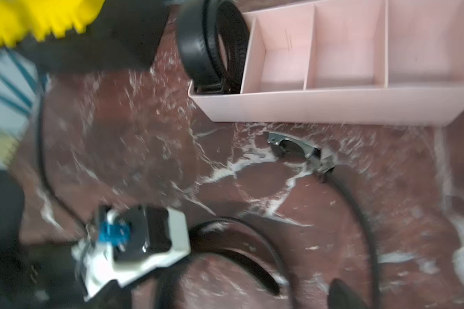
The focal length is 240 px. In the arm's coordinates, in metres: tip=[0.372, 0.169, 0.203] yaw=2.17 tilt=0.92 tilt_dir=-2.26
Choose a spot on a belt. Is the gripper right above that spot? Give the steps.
Belt: pixel (211, 26)
Where the gripper would land: (283, 275)
Gap right in the picture ≈ -0.038 m
Gap up in the picture ≈ 0.227 m
Picture right, in the arm's axes = (cos(yaw), sin(yaw)) = (cos(2.17), sin(2.17)) = (-0.564, 0.826)
Picture up, in the arm's axes = (-sin(yaw), cos(yaw)) = (-0.826, -0.564)
Move = gap right × picture right + gap up × picture up = -0.038 × (-0.564, 0.826) + 0.227 × (-0.826, -0.564) = (-0.166, -0.159) m
Goal = tip + move = (0.372, 0.169) + (-0.166, -0.159) = (0.206, 0.010) m
Length of the move = √((-0.166)² + (-0.159)²) = 0.230 m
Lined up (within 0.02 m)? 0.230 ≥ 0.02, so no
